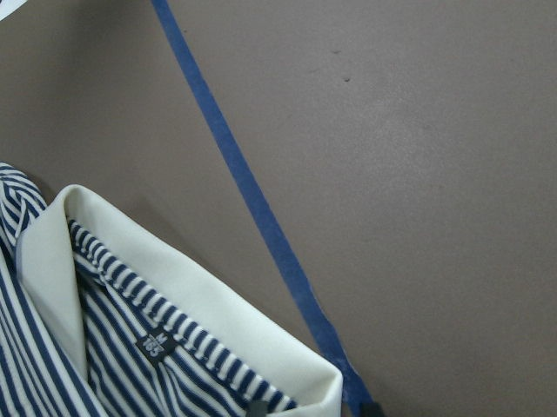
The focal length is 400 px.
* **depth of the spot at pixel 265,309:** 183mm
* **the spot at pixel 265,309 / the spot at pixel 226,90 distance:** 131mm
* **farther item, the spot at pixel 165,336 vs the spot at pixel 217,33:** the spot at pixel 217,33
